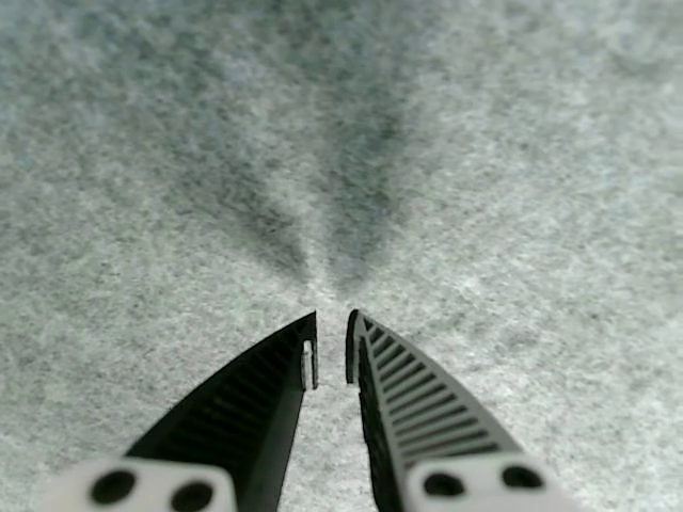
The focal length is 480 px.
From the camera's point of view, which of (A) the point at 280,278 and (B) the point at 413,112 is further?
(A) the point at 280,278

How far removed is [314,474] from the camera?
17.0 cm

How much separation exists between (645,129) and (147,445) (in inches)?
4.48

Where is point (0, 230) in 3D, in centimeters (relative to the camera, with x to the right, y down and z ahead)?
(-8.6, -0.7, 12.2)

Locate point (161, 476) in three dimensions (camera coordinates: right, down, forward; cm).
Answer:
(-2.7, 3.2, 7.2)

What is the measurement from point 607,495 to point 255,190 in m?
0.160

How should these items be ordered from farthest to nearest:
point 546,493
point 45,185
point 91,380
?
point 91,380
point 45,185
point 546,493

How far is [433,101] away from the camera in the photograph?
0.100 metres

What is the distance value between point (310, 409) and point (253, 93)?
0.319ft

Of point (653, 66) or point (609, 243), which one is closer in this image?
point (653, 66)

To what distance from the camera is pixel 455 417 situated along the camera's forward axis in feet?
0.288

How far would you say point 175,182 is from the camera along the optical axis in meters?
0.113

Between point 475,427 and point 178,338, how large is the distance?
3.49 inches

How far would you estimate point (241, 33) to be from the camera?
0.095 m

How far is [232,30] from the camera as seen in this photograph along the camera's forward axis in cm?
9.5

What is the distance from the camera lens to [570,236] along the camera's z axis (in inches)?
4.54

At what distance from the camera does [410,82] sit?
0.099 meters

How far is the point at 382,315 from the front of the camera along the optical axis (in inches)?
5.14

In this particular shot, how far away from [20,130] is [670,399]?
18.6cm

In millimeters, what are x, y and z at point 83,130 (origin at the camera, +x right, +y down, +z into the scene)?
(-57, -28, 107)

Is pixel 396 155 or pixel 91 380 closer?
pixel 396 155

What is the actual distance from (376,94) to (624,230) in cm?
6.7

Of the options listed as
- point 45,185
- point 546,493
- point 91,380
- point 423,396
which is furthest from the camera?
point 91,380
